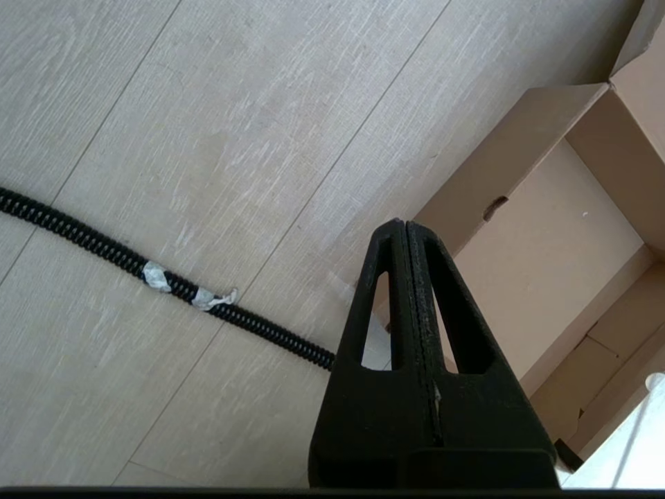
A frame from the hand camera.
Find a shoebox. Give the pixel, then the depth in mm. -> (544, 257), 466 mm
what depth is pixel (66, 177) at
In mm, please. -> Somewhere near 329 mm.
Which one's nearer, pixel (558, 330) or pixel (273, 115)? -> It looks like pixel (273, 115) is nearer.
